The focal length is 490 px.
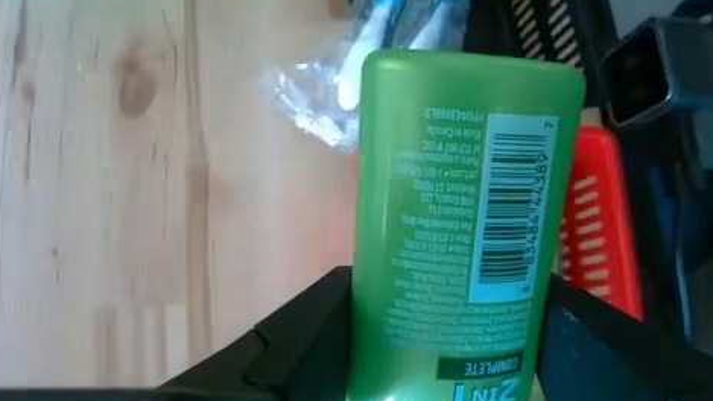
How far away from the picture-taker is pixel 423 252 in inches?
3.19

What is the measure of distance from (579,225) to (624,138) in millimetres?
71

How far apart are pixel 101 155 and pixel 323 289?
0.637 ft

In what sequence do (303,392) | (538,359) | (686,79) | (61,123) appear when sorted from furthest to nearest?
(61,123), (686,79), (538,359), (303,392)

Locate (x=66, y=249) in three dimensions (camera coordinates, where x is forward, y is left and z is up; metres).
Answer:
(0.233, 0.132, -0.023)

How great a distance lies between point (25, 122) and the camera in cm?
24.6

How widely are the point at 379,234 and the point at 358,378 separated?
29 mm

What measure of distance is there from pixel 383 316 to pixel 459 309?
0.01m

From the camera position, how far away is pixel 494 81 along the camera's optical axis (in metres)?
0.07

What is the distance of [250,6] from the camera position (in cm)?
27.1

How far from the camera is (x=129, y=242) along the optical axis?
236 millimetres

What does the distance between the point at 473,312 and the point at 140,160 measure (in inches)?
8.23

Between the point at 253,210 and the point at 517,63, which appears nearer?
the point at 517,63

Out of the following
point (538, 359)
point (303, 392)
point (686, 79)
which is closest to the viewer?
point (303, 392)

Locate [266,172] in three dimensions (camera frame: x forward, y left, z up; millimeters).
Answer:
(250, 44, 14)

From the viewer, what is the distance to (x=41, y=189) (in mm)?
239

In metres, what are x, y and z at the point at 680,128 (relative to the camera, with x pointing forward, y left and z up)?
(0.227, -0.157, 0.035)

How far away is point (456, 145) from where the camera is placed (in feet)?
0.25

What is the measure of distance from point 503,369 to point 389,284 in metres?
0.03

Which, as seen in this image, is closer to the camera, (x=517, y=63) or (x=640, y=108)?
(x=517, y=63)

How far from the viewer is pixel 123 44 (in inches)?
10.25

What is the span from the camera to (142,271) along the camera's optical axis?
0.23 meters

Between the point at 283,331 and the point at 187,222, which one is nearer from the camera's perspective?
the point at 283,331
